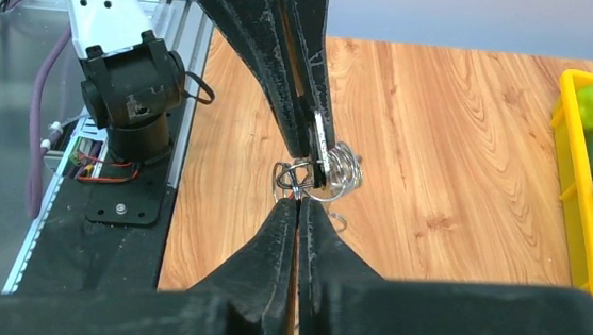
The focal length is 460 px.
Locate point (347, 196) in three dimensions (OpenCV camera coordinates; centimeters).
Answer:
(5.6, 3.2, 50.6)

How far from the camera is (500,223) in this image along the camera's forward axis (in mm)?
501

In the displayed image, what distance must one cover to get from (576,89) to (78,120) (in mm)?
626

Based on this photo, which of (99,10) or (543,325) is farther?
(99,10)

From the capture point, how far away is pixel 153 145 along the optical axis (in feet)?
1.554

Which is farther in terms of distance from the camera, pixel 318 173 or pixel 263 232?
pixel 318 173

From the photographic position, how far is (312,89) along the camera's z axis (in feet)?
0.436

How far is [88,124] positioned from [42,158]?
0.065 meters

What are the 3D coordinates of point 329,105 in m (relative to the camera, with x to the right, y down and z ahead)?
(0.010, -0.019, 0.141)

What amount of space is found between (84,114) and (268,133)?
21.9 cm

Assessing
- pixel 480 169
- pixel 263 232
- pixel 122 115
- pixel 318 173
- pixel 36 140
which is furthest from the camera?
pixel 480 169

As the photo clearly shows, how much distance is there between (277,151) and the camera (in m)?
0.536

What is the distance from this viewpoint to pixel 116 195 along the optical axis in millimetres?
469

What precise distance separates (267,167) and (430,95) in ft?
0.862

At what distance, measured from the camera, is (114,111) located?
0.393 metres

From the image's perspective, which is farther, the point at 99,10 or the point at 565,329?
the point at 99,10

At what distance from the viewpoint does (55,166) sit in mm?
491

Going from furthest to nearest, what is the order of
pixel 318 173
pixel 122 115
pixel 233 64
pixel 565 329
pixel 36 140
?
pixel 233 64 → pixel 36 140 → pixel 122 115 → pixel 318 173 → pixel 565 329

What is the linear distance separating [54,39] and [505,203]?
24.30 inches

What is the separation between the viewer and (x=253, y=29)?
0.393 feet

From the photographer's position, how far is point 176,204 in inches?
18.91

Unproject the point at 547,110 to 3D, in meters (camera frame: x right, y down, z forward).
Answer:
(0.350, -0.080, 0.630)

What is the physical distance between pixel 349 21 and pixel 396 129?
0.237 metres
